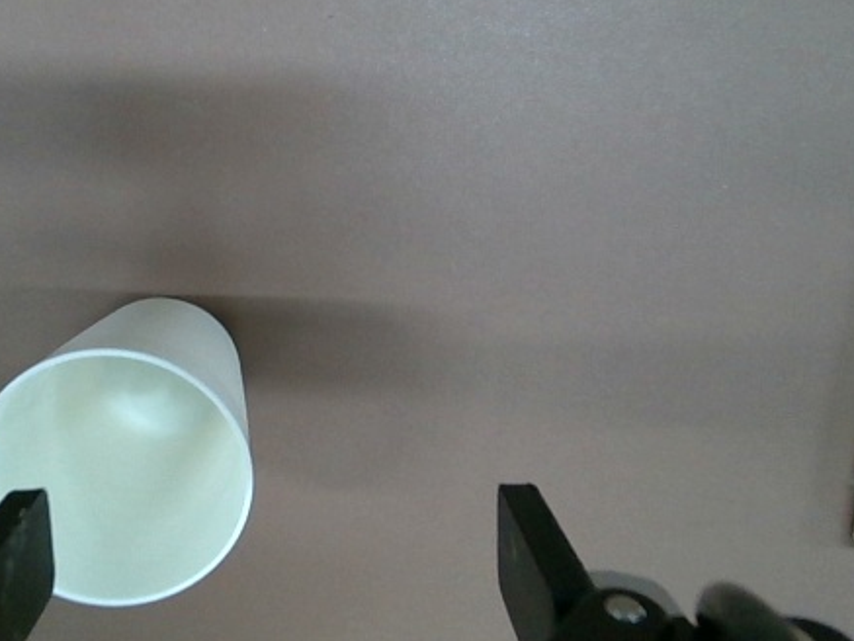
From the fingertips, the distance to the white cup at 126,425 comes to 13.3 centimetres.
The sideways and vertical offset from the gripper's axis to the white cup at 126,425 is 6.1 centimetres left and 2.9 centimetres down.
